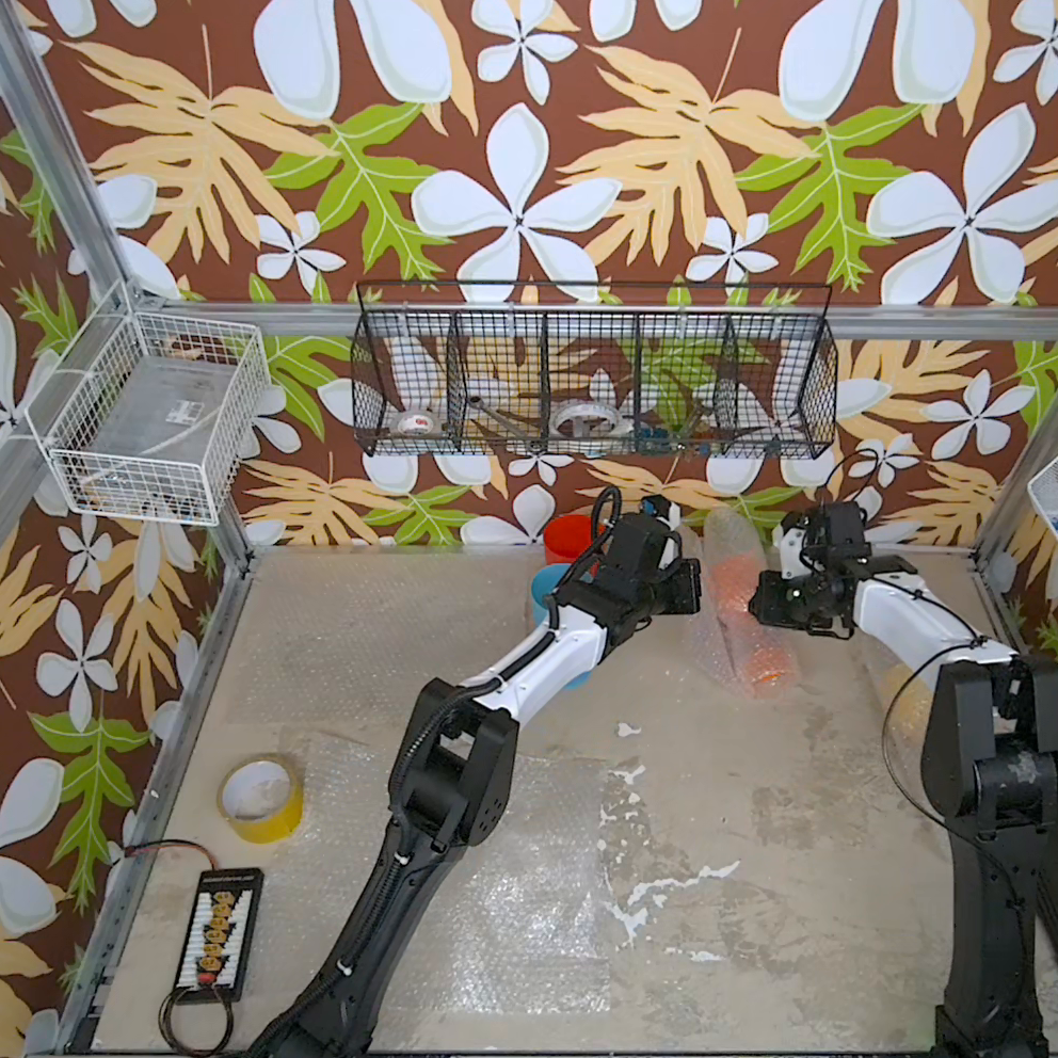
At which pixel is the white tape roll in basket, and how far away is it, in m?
(583, 409), 1.000 m
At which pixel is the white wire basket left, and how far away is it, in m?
(154, 415), 0.875 m
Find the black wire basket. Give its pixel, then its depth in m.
(491, 368), 1.019 m
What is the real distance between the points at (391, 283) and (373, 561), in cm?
43.4
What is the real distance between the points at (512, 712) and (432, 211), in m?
0.580
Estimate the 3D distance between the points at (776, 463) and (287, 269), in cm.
69.7
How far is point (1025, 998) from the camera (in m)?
0.649
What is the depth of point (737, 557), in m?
1.106
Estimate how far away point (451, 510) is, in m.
1.220
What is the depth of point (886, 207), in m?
0.864
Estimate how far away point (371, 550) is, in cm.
127.4
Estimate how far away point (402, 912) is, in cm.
66.6
